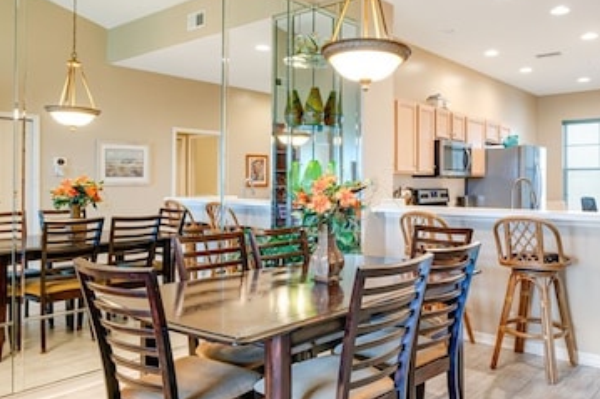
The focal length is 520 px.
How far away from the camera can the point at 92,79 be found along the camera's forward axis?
356 centimetres

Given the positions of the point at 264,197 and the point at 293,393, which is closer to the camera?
the point at 293,393

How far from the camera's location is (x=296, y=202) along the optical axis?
8.40 ft

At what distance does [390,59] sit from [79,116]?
2039mm

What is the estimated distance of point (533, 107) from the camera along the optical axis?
8.62m

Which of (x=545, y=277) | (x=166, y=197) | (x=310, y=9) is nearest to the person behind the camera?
(x=545, y=277)

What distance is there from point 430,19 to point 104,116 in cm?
316

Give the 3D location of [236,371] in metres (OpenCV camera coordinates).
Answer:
(-0.25, 0.71, 2.18)

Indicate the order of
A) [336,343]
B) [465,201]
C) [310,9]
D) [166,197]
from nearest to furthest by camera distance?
[336,343], [166,197], [310,9], [465,201]

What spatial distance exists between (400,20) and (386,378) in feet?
13.1

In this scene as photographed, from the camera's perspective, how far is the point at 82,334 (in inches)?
142

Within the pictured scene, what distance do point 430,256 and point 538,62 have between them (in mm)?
5552

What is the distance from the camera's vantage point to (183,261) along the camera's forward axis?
2.76m

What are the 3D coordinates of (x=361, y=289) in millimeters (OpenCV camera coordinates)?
(220, 312, 1771)

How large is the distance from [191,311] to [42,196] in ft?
5.67

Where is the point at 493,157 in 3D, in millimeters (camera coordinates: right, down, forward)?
(2678, -576, 6813)

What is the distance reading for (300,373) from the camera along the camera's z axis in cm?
216

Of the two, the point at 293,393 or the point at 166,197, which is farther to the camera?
the point at 166,197

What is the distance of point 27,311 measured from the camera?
10.8ft

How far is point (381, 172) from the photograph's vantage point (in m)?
4.93

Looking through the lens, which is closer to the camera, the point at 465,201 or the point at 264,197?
the point at 264,197

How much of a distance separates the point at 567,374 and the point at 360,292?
7.42 ft

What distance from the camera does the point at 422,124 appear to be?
559 cm
